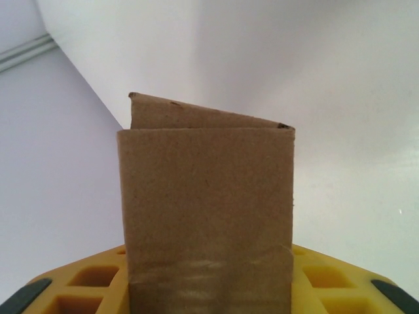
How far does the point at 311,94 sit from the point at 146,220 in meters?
0.154

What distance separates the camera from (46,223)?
0.610m

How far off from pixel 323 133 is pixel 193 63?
0.145 metres

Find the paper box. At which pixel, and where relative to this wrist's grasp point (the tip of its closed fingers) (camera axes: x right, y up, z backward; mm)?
(206, 196), offset (-2, 26, 34)

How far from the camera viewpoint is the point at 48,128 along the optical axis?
0.643 metres

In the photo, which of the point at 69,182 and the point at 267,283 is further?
the point at 69,182

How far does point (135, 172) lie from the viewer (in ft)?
0.194

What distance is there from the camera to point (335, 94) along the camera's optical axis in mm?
162

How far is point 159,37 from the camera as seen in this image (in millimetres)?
276

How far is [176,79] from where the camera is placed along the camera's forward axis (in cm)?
30.6

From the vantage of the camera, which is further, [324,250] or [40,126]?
[40,126]

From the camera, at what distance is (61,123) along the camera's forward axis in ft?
2.157

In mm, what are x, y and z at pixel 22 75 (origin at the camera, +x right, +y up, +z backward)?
(-476, 205, -638)

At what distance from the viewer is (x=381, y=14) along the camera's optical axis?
0.389 feet

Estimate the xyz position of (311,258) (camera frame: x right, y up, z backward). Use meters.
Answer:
(0.029, -0.030, -0.074)

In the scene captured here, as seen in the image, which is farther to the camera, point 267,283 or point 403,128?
point 403,128

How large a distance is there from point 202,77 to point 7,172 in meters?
0.587

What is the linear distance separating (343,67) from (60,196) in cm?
67.9
